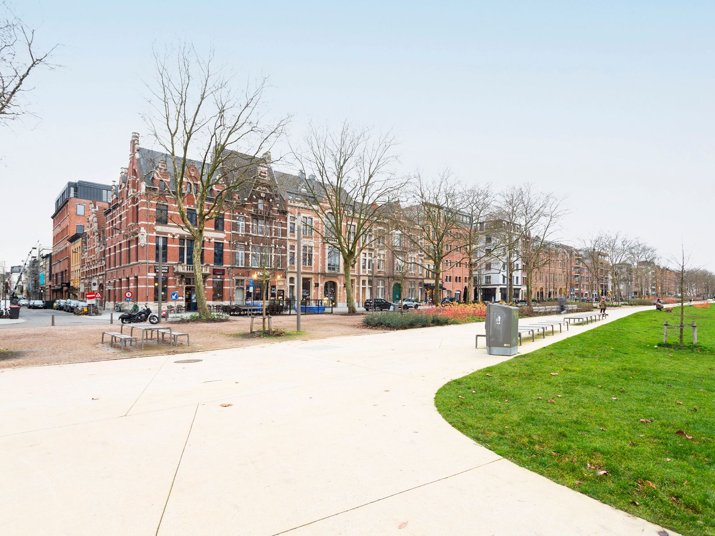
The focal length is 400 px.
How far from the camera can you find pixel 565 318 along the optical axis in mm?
27270

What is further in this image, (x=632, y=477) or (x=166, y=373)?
(x=166, y=373)

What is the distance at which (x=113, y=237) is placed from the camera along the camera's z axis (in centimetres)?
4874

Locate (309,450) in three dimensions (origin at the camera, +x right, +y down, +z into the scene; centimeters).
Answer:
(-56, 212, 465)

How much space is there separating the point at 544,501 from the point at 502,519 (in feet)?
1.73

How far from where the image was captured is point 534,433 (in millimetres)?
5104

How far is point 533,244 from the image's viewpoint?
1846 inches

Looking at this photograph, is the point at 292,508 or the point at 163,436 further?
the point at 163,436

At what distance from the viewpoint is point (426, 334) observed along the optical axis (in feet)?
59.2

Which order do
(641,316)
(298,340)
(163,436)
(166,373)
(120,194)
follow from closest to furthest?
1. (163,436)
2. (166,373)
3. (298,340)
4. (641,316)
5. (120,194)

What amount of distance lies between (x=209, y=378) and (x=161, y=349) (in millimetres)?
5605

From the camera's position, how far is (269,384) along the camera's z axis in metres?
8.03

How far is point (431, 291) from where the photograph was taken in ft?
231

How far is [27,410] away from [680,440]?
30.0 ft

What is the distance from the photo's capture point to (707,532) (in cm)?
311

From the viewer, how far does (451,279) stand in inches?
3002

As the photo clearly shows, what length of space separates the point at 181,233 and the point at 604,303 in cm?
4452

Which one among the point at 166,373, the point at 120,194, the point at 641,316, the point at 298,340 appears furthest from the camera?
the point at 120,194

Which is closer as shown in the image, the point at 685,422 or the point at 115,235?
the point at 685,422

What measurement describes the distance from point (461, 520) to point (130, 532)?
8.58ft

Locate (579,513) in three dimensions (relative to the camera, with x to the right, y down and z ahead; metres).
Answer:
(1.84, 2.05, 3.39)

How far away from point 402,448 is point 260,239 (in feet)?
145

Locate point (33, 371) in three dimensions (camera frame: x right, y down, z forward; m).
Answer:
(-7.80, 2.49, 9.43)
